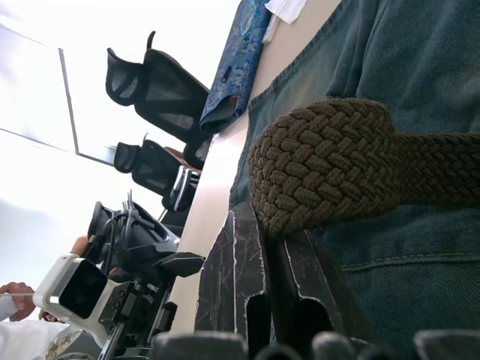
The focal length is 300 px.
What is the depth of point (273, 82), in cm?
43.9
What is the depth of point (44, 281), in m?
0.234
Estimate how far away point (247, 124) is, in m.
0.524
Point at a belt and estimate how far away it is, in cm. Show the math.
Position in the image: (322, 160)
Edges: (355, 99), (373, 216)
Size in pixels = √((373 - 355)² + (216 - 99)²) = 118 px
Physical size ≈ 3.1 cm
Distance from the camera = focal length × physical size / size in pixels = 300 × 3.1 / 118 = 7.9 cm
